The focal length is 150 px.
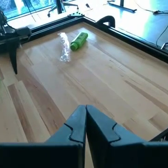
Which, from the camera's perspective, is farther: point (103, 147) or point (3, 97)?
point (3, 97)

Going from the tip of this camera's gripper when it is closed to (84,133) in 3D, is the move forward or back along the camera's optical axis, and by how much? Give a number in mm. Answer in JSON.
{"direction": "back", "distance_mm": 43}

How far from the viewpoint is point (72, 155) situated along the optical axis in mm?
34

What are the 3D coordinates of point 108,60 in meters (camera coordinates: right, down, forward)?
(0.072, -0.070, 0.465)

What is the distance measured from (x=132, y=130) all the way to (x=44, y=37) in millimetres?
501

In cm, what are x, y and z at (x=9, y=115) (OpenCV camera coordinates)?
(-17.5, 7.4, 34.1)

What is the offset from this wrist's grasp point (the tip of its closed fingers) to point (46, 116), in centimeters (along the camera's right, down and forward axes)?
(-8.6, 5.4, 22.3)

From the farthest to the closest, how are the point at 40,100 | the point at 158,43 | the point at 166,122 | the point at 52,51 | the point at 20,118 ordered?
1. the point at 158,43
2. the point at 52,51
3. the point at 40,100
4. the point at 20,118
5. the point at 166,122

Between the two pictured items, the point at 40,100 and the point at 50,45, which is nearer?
the point at 40,100

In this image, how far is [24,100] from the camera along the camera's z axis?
0.372 m

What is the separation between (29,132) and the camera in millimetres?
306

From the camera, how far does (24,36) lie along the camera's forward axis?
1.121 ft

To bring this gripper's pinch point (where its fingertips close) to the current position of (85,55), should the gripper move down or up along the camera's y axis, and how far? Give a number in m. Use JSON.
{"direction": "up", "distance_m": 0.111}

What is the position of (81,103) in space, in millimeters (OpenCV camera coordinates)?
(-6, 44, 354)

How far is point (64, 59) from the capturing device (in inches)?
19.22

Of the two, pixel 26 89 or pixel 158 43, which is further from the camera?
pixel 158 43

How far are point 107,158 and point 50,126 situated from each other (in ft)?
0.890

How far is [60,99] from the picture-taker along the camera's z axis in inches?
14.46

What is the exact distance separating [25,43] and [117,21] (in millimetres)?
2478

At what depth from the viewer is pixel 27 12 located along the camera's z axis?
3.310m

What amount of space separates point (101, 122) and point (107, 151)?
0.017 m

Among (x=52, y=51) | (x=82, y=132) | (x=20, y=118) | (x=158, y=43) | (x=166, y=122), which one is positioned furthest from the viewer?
(x=158, y=43)

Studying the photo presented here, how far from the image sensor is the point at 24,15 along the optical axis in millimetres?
3293

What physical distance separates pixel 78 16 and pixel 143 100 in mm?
528

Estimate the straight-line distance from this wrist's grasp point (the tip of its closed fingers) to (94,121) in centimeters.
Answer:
3.1

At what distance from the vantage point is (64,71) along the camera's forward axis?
44.6cm

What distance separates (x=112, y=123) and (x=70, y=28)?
0.647 m
